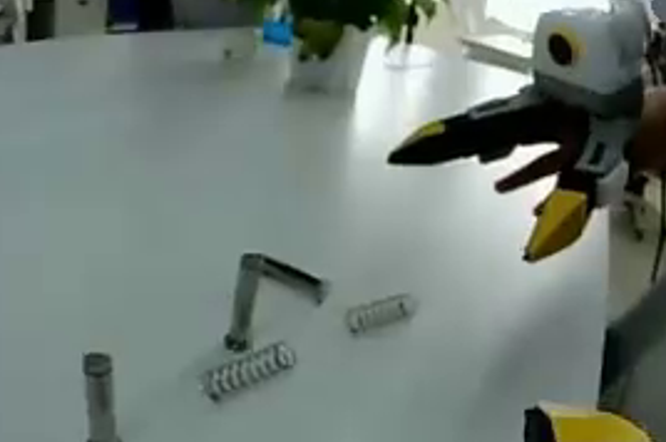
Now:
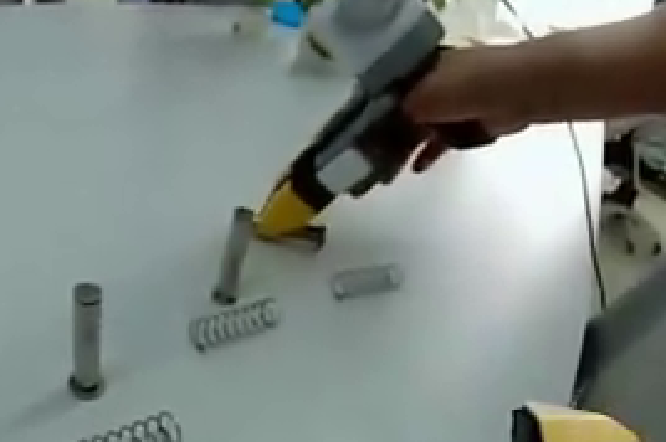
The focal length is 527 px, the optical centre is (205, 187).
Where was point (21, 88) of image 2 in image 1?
[15, 134]
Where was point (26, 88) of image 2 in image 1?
[20, 133]
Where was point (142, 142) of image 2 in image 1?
[141, 183]
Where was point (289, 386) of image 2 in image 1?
[308, 431]
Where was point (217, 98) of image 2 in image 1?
[214, 128]
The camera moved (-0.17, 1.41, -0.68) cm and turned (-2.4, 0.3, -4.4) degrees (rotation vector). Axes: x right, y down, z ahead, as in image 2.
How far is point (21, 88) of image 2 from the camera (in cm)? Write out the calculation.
In image 1: (15, 134)
Lens distortion: too large to triangulate
Depth ≈ 58.6 cm
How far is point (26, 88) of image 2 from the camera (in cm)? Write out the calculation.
In image 1: (20, 133)
Lens distortion: too large to triangulate
Depth ≈ 59.0 cm
